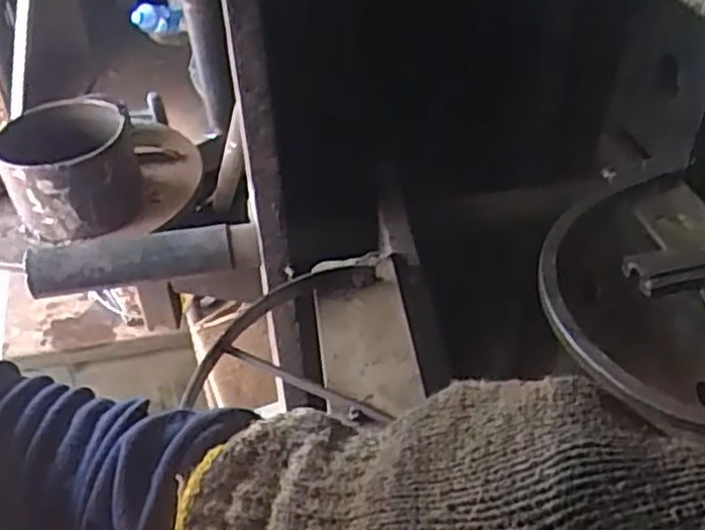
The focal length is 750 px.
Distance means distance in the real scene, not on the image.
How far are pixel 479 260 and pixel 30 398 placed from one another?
0.356m

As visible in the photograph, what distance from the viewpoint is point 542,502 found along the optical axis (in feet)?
0.511

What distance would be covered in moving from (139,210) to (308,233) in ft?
0.749

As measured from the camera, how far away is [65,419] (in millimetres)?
266

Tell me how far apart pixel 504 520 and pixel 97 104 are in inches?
25.11

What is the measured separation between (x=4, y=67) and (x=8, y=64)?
0.090 ft

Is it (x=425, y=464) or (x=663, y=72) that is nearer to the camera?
(x=425, y=464)

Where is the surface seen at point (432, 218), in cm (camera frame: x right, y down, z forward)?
(5.9, -3.4, 55.4)

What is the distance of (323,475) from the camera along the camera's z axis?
19.9 centimetres

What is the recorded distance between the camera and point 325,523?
0.185 metres

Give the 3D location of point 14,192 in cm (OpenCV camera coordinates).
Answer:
(-28.7, -6.1, 64.6)

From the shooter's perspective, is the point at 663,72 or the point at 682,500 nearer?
the point at 682,500

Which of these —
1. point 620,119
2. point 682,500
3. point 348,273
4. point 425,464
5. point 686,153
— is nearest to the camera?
point 682,500

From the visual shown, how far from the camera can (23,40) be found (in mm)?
2570

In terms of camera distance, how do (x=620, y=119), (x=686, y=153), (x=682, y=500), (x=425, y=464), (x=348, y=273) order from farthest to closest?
1. (x=620, y=119)
2. (x=686, y=153)
3. (x=348, y=273)
4. (x=425, y=464)
5. (x=682, y=500)

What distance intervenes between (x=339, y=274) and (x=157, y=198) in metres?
0.329

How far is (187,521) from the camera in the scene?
0.202 m

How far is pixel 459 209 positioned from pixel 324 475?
380 millimetres

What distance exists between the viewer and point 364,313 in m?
0.419

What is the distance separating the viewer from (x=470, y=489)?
0.545ft

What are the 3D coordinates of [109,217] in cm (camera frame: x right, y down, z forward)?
(-21.1, -4.1, 65.9)

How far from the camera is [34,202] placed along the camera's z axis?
0.645 m

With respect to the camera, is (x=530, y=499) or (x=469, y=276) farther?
(x=469, y=276)
